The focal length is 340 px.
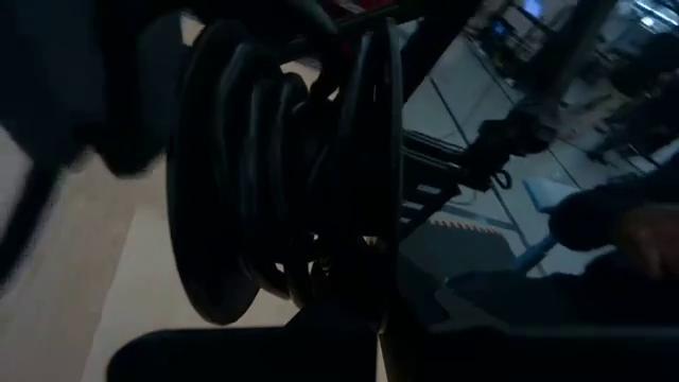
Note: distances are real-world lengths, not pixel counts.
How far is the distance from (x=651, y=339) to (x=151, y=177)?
0.34m

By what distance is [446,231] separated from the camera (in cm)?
177.0

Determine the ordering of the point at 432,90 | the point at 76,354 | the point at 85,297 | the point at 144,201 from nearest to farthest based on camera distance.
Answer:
the point at 76,354, the point at 85,297, the point at 144,201, the point at 432,90

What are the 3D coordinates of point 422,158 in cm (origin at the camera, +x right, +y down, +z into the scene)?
(12.7, -5.5, 54.2)

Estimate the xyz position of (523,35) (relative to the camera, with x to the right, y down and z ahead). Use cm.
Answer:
(221.2, -192.8, 414.5)

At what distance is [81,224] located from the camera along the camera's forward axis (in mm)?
251

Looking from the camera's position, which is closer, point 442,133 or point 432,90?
point 442,133

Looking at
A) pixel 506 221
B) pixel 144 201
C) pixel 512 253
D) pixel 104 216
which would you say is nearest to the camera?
pixel 104 216

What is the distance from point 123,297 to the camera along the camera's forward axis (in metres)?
0.23

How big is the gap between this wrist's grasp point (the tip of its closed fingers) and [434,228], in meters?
1.70

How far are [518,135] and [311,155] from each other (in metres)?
0.52

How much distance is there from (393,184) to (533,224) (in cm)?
261.8

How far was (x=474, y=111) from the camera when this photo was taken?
313.6 cm

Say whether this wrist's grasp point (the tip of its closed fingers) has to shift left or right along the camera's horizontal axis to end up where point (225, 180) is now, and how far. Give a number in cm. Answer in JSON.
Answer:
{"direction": "left", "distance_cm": 4.1}

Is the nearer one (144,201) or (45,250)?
(45,250)

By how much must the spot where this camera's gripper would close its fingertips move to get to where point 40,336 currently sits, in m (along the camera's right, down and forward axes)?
(-0.188, 0.065, 0.091)

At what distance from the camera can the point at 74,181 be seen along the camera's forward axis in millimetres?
269

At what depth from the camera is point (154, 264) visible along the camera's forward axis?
0.26m

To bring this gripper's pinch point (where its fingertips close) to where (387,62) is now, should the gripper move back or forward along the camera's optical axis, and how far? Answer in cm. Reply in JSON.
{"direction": "back", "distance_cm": 2.7}

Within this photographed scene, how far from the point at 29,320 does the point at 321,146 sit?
230 mm

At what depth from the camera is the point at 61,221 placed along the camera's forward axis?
0.806ft

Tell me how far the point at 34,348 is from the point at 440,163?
516 mm

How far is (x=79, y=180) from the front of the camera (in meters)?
0.27

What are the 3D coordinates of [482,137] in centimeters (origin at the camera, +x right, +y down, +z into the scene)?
(23.3, -9.4, 57.0)

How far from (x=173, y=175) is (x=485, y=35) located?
17.113 feet

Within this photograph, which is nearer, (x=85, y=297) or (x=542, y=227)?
(x=85, y=297)

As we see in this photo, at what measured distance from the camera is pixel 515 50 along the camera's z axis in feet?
13.67
